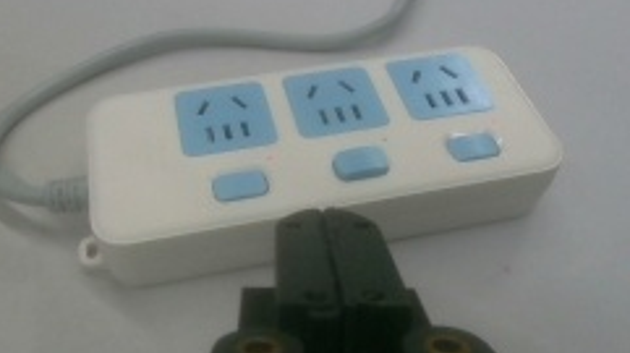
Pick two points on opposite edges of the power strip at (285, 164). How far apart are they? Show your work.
Real size ~ 16.2 cm
Edge pixels: (93, 197), (541, 122)
Apparent size = sqrt((541 - 93)**2 + (197 - 122)**2) = 454 px
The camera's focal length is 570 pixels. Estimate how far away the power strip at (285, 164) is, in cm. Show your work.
Depth = focal length * real size / apparent size = 570 * 16.2 / 454 = 20.3 cm
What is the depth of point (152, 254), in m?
0.18
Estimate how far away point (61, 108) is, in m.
0.25
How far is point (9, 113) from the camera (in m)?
0.24
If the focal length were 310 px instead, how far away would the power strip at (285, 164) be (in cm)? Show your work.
Depth = focal length * real size / apparent size = 310 * 16.2 / 454 = 11.1 cm
